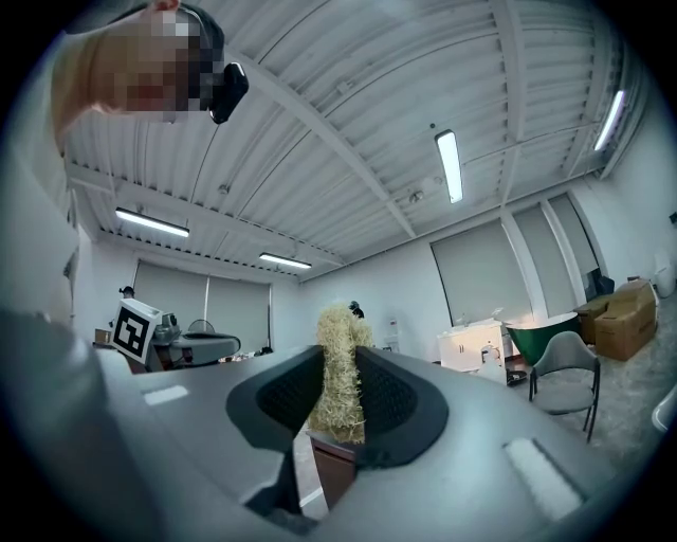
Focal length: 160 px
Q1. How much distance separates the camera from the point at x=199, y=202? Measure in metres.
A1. 1.667 metres

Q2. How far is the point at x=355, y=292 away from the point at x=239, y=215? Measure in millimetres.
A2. 2887 millimetres

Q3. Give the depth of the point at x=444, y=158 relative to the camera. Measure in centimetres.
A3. 119.8 centimetres

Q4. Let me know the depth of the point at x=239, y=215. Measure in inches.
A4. 82.6 inches

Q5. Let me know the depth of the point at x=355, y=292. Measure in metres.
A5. 3.804 metres

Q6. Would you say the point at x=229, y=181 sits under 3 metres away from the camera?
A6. yes

